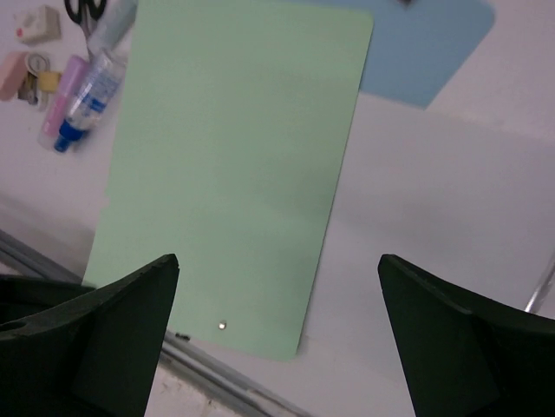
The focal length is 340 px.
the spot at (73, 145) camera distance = 40 cm.
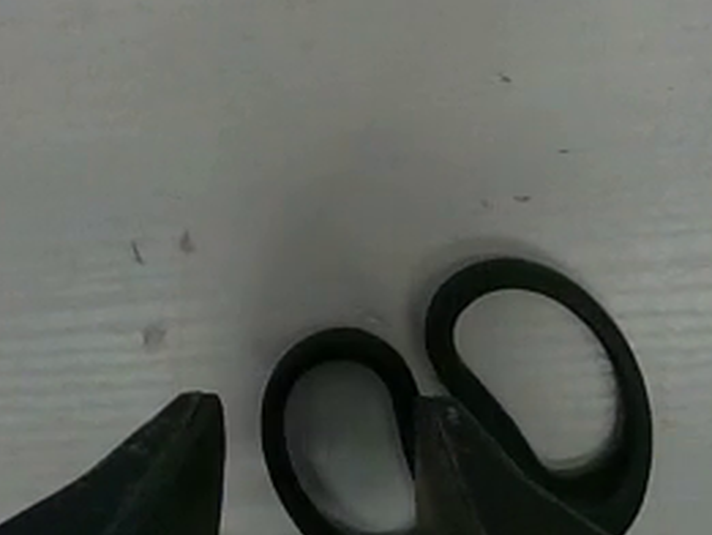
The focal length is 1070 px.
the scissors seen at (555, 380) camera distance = 16 cm.
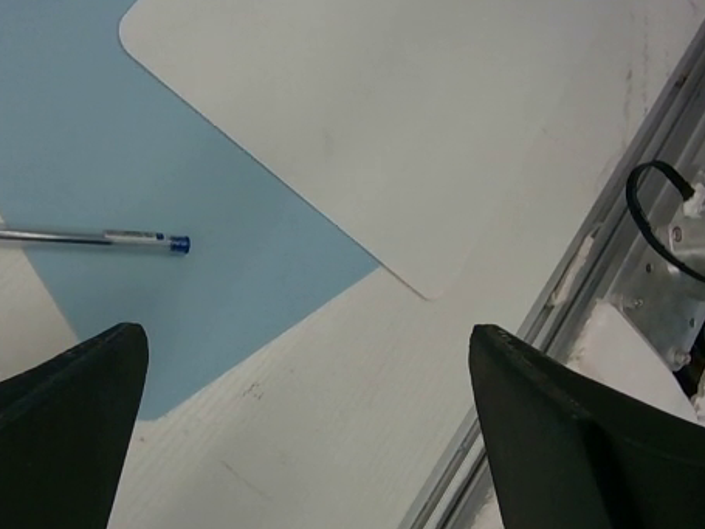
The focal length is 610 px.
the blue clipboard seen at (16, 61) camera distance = 24 cm.
